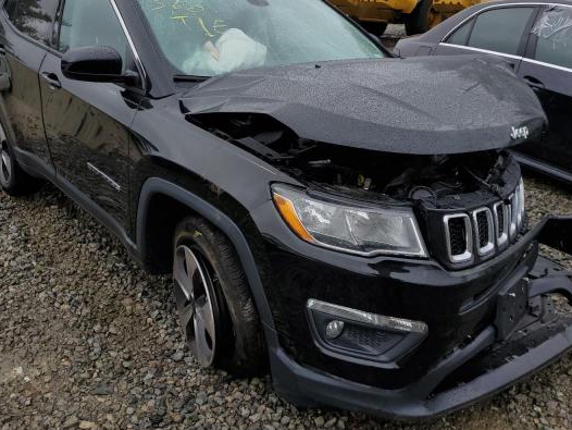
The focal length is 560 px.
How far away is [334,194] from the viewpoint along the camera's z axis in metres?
1.96

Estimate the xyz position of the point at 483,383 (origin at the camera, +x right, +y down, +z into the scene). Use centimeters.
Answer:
(72, 62, 208)

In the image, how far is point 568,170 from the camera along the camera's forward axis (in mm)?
4306

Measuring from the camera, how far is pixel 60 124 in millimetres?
3290

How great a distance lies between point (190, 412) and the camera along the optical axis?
2420 mm

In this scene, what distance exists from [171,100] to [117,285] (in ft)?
4.47

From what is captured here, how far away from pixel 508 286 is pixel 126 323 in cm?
193

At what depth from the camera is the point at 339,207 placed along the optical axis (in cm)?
192

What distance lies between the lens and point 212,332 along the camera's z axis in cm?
242

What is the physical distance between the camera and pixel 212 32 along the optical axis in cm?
284

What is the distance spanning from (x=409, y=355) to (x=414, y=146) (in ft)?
2.34

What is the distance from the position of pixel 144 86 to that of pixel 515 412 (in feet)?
7.13

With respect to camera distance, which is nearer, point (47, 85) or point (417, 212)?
point (417, 212)

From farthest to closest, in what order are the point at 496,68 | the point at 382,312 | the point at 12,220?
the point at 12,220 → the point at 496,68 → the point at 382,312

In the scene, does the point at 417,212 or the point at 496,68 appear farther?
the point at 496,68

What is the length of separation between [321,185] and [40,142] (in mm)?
2388

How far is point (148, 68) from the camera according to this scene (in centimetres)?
261

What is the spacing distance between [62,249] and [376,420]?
2428 mm

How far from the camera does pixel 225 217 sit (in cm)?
216

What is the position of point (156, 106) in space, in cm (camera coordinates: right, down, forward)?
(-59, -49, 253)

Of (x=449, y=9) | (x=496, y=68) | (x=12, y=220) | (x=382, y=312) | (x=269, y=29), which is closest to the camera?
(x=382, y=312)

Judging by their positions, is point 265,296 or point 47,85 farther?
point 47,85

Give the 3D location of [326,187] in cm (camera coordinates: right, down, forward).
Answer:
(14, -10, 199)
